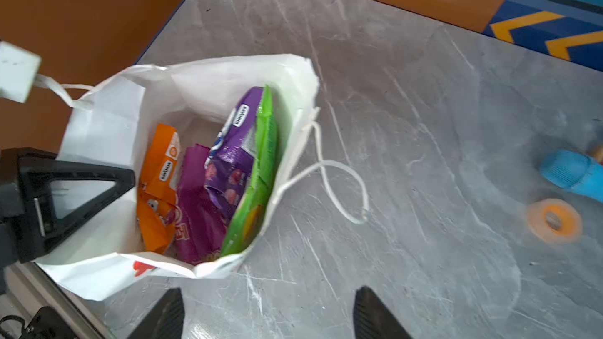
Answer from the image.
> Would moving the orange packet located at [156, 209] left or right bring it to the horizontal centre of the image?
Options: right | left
right
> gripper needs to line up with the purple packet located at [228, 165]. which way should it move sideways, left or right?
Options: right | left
left
